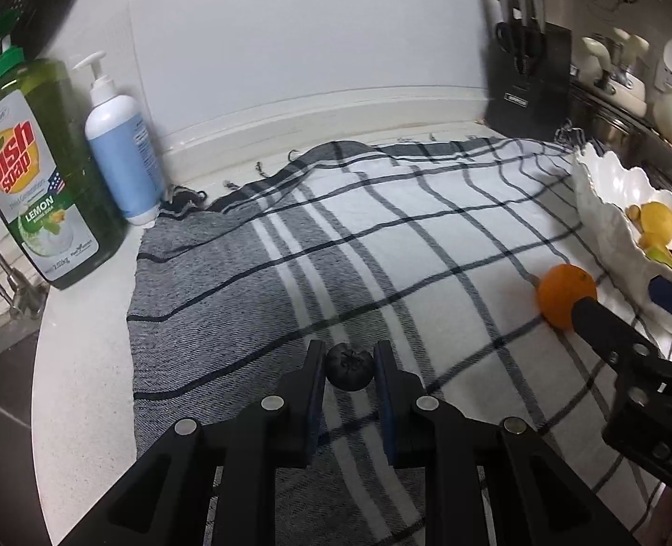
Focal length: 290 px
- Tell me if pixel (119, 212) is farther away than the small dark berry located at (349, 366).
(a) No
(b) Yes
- b
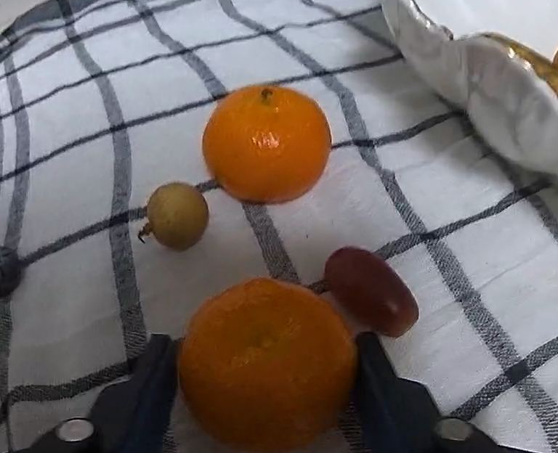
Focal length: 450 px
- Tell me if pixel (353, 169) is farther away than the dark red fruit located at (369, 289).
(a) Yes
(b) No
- a
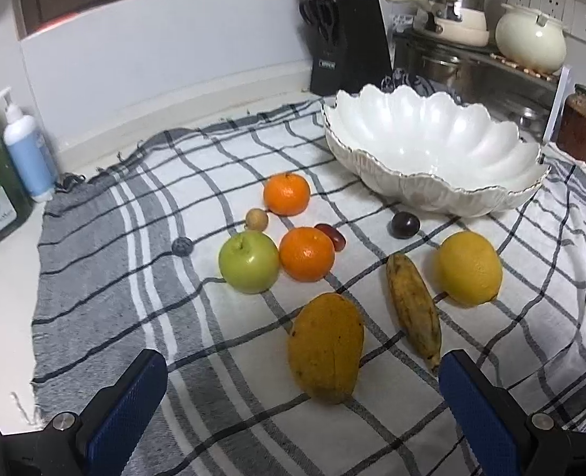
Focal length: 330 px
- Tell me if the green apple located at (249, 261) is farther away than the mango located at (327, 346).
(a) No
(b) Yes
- b
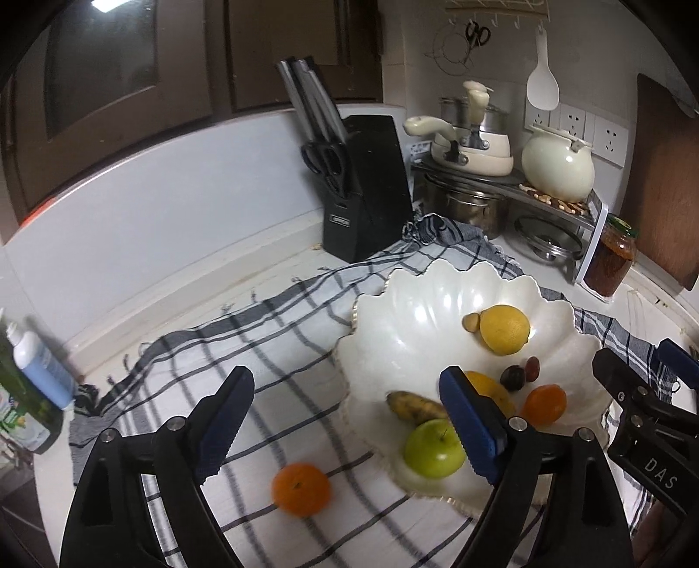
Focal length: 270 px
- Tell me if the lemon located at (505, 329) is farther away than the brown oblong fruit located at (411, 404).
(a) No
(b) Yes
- b
